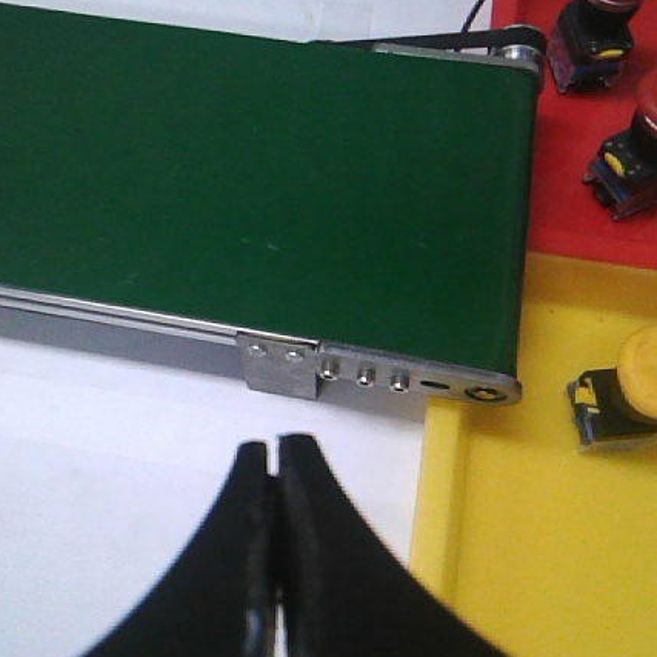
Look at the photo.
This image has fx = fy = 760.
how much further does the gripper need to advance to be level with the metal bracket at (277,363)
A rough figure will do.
About 0.19 metres

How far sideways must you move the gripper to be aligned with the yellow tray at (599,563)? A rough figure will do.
0.14 metres right

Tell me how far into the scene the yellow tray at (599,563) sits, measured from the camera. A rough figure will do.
About 0.33 metres

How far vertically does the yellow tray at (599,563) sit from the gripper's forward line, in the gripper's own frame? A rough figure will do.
0.15 metres down

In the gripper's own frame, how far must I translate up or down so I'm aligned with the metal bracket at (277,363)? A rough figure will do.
0.07 metres down

